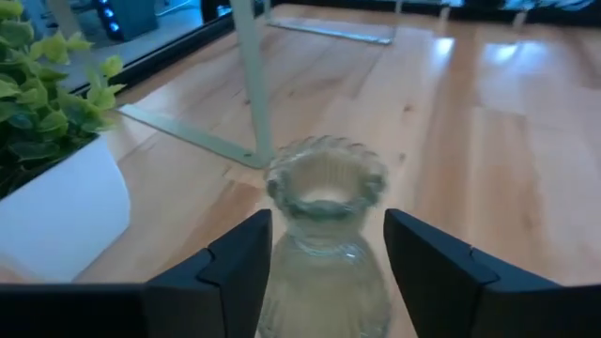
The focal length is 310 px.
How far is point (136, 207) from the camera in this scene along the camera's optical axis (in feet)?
0.730

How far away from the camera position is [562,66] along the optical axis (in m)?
0.387

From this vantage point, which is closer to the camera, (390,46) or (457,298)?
(457,298)

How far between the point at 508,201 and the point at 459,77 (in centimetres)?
21.4

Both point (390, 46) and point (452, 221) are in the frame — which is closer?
point (452, 221)

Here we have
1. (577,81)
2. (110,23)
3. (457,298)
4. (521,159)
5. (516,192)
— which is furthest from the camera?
(110,23)

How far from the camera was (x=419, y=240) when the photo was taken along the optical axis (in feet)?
0.264

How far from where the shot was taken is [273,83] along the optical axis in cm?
37.5

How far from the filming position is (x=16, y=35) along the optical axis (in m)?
0.130

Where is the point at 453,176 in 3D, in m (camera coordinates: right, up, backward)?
(0.117, -0.003, -0.235)

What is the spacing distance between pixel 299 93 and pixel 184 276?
0.314m

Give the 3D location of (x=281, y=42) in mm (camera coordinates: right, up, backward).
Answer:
(-35, 211, -492)

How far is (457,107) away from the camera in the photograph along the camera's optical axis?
1.034 feet

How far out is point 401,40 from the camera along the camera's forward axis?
0.480 m

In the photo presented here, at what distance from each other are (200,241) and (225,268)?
0.143m

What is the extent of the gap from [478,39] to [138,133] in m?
0.498

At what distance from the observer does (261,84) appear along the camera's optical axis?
20.6 centimetres

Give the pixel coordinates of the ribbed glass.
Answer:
[327,234]
